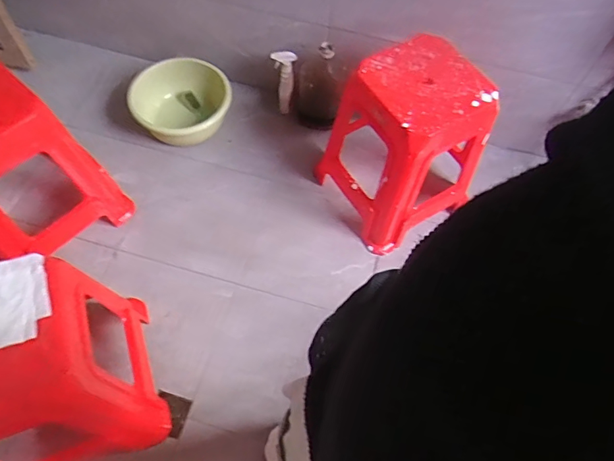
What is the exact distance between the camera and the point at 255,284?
1.401m

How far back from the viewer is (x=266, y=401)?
1254 mm

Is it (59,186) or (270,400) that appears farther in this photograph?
(59,186)

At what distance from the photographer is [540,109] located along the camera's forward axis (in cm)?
162.5

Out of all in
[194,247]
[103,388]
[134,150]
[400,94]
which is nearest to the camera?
[103,388]

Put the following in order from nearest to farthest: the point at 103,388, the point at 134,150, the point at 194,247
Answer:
the point at 103,388
the point at 194,247
the point at 134,150

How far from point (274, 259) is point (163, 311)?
14.24 inches

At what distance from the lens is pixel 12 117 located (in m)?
1.075

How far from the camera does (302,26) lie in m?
1.469

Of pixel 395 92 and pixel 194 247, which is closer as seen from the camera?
pixel 395 92

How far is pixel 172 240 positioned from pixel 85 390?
65.1 cm

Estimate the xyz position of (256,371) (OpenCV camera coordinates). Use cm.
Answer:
(-14.2, 39.6, 129.6)

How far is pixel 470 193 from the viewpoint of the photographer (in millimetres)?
1568

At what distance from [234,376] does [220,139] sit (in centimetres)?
80.0

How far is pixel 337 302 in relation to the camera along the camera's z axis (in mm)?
1365

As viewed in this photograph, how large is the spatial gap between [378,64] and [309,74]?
396 mm

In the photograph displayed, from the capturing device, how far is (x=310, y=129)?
5.511 ft

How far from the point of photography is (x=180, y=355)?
130.0 centimetres

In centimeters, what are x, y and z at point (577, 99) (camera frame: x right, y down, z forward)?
(90.7, -43.8, 154.3)

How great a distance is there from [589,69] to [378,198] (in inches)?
32.17

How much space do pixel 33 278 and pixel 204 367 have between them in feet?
1.848

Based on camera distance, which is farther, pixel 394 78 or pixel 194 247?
pixel 194 247

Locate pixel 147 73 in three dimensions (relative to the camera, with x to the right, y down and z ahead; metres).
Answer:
(-0.546, -0.540, 1.581)
